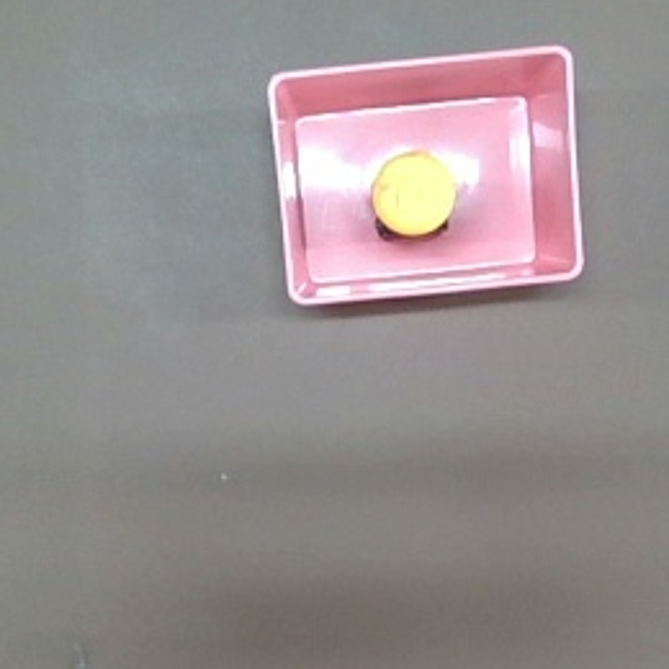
### Camera-to-pink-red box range?
~47.3 centimeters.

### For a 6 centimeters opening, is the yellow button narrow enough? (Y/N)
Y.

### How far away from the viewer does the yellow button sit?
~46.1 centimeters.

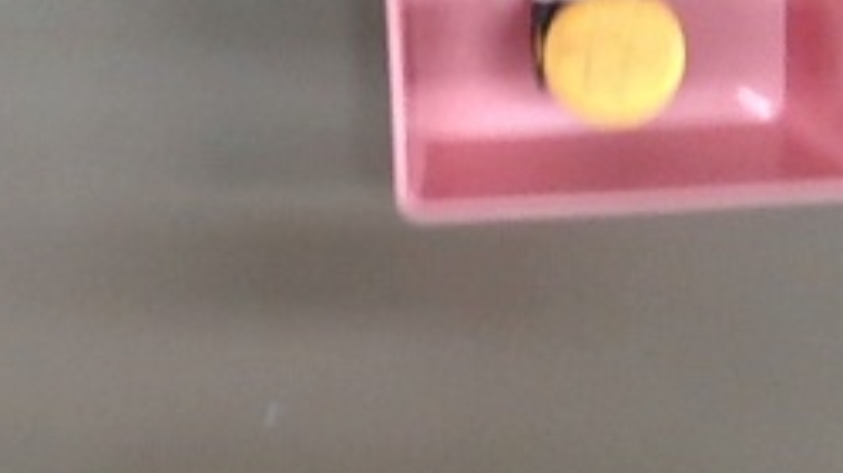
### Camera-to-button range?
~36.6 centimeters.

### For a 9.9 centimeters opening, is the button narrow enough? (Y/N)
Y.

